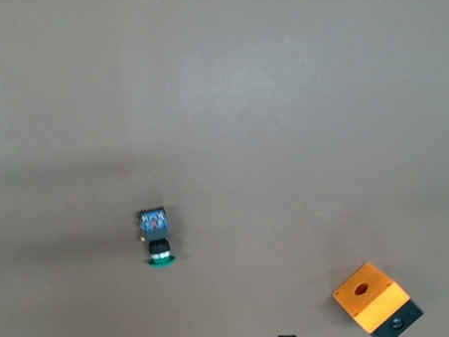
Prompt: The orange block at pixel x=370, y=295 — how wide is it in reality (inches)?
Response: 2.8in

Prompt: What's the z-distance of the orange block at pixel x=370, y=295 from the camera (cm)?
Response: The camera is 50.8cm from the orange block at pixel x=370, y=295.

